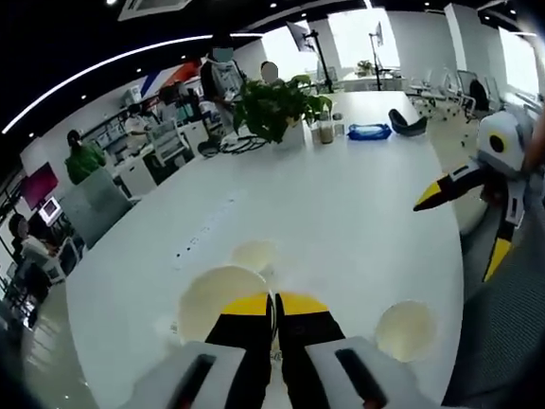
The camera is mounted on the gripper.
Pick the farther one: the point at [377, 322] or the point at [210, 142].
That's the point at [210, 142].
Pick the farther one: the point at [204, 94] or the point at [155, 308].
That's the point at [204, 94].
Pick the farther one: the point at [316, 270] or the point at [330, 129].
That's the point at [330, 129].
Distance of the point at [365, 228] from the lens?
Somewhere near 372 mm.
Measure the point at [155, 308] to the point at [204, 94], straight line.
My estimate is 1589 mm.
